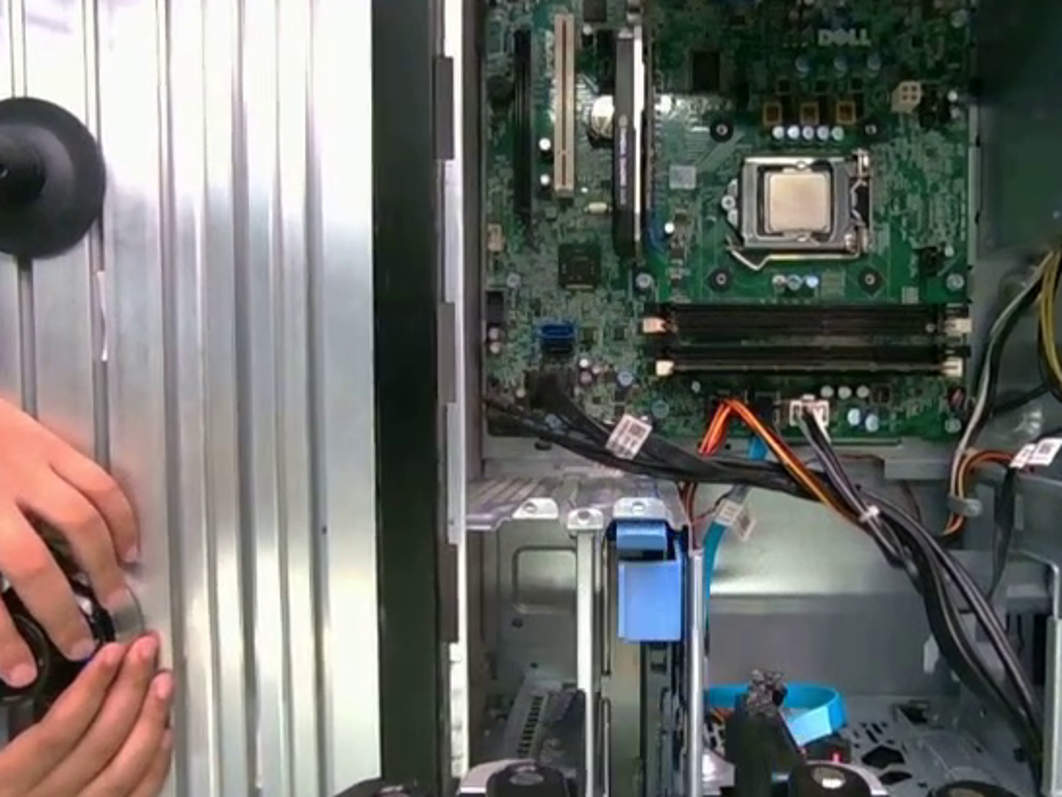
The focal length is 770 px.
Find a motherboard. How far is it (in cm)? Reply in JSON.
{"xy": [726, 158], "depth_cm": 38.5}
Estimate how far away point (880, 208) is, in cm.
38.5
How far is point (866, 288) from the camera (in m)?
0.386
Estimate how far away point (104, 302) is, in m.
0.415
